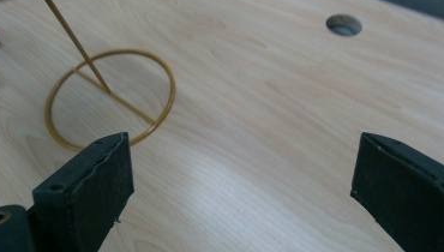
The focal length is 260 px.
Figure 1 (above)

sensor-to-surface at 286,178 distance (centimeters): 25.5
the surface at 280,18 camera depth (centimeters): 38.7
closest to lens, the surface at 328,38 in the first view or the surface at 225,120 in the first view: surface at 225,120 in the first view
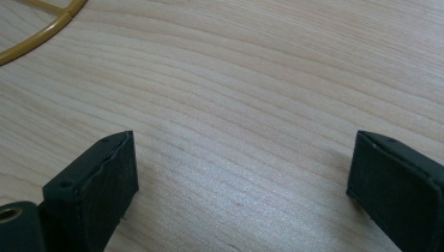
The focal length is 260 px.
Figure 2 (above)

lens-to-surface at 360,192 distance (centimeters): 8.6
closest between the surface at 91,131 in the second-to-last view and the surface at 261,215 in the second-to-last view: surface at 261,215 in the second-to-last view
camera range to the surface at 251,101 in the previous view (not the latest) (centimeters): 30.6
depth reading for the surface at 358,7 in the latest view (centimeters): 14.3
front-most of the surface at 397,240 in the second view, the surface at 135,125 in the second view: surface at 397,240 in the second view
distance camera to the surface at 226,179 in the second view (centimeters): 10.4
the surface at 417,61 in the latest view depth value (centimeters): 12.5
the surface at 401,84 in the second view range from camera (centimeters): 11.9
